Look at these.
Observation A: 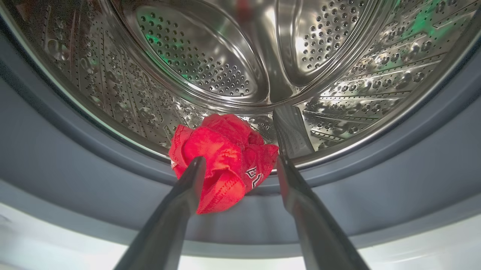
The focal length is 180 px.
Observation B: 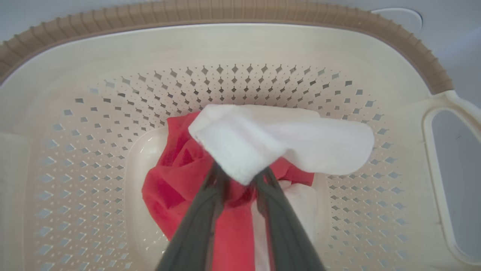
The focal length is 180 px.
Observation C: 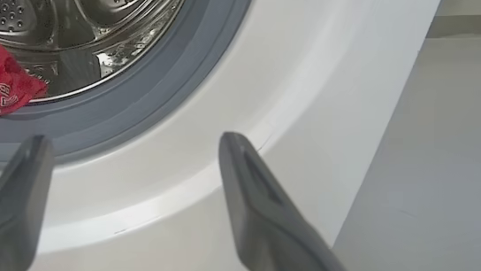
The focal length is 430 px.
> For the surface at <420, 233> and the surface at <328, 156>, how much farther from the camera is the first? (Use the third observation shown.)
15.5 inches
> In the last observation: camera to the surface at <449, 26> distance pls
57.6 inches
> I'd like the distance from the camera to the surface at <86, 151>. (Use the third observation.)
12.8 inches
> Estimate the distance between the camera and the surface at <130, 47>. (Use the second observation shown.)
5.3 inches
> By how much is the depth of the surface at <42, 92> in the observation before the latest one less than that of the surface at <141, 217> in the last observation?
8.8 inches
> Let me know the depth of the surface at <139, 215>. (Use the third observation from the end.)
5.9 inches
